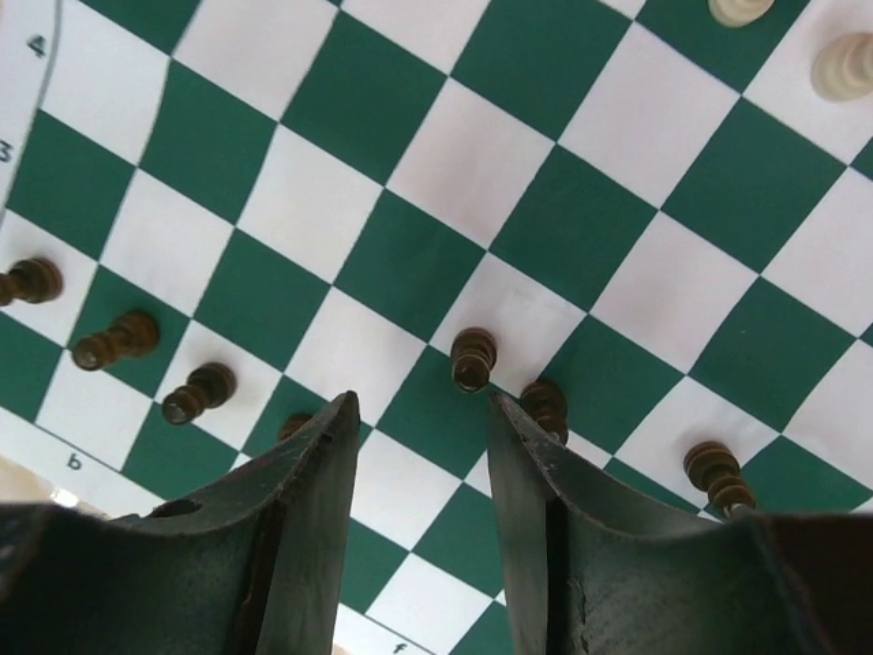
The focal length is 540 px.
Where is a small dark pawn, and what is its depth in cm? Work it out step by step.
Location: (34, 280)
Opposite edges: (28, 260), (32, 303)
Size in the image = √((32 - 28)² + (303 - 260)²) = 43 px
True size ≈ 1.5 cm
Depth = focal length × true size / size in the image = 540 × 1.5 / 43 = 18.8 cm
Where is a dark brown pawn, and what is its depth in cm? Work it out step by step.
Location: (210, 385)
Opposite edges: (163, 416), (230, 372)
Size in the image = √((230 - 163)² + (416 - 372)²) = 80 px
True size ≈ 2.7 cm
Depth = focal length × true size / size in the image = 540 × 2.7 / 80 = 18.2 cm
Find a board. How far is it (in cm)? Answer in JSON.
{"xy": [619, 184], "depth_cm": 15.7}
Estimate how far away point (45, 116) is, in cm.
17.1
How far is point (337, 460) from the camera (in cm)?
11.0
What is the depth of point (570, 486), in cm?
8.4
